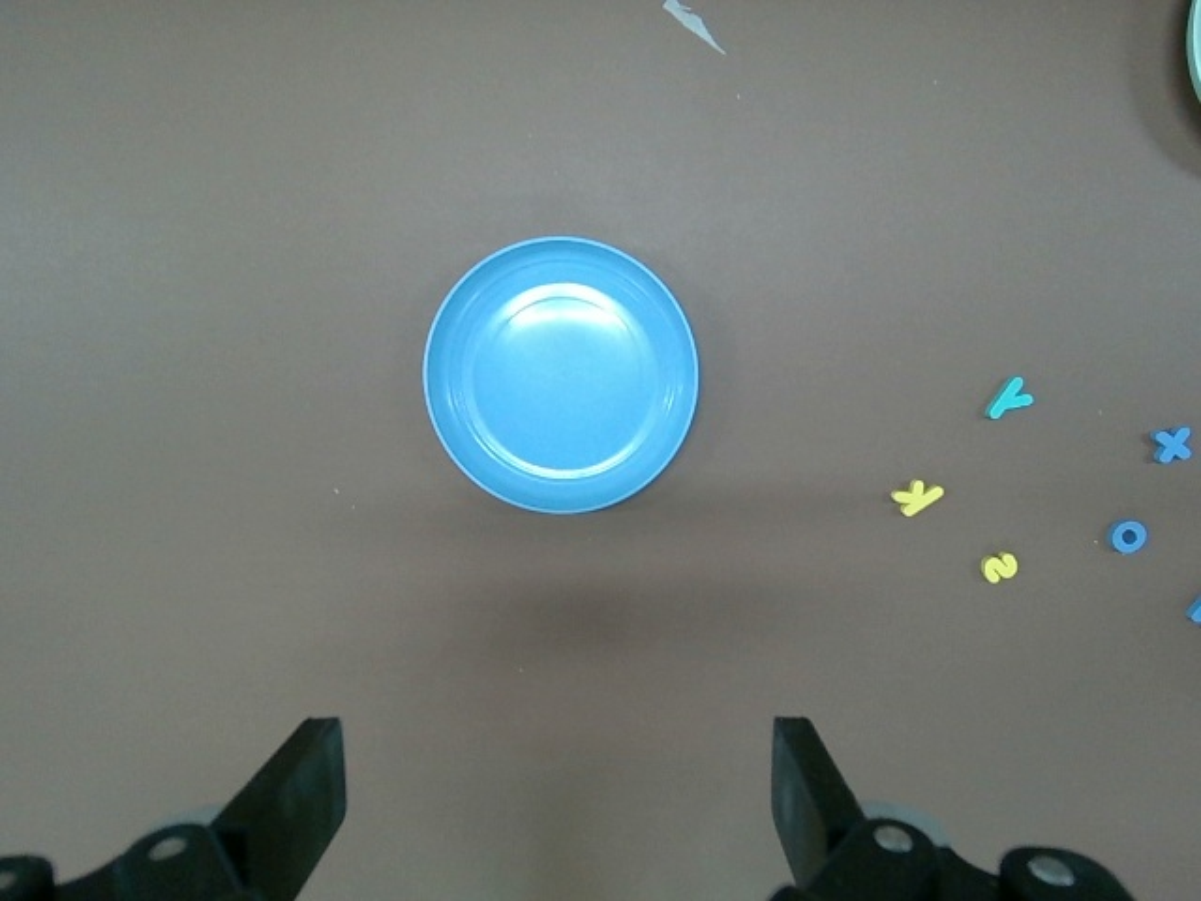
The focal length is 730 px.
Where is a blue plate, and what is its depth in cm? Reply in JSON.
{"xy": [560, 351], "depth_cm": 53.5}
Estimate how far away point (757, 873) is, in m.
0.603
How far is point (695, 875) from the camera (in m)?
0.604
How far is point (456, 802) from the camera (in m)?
0.600
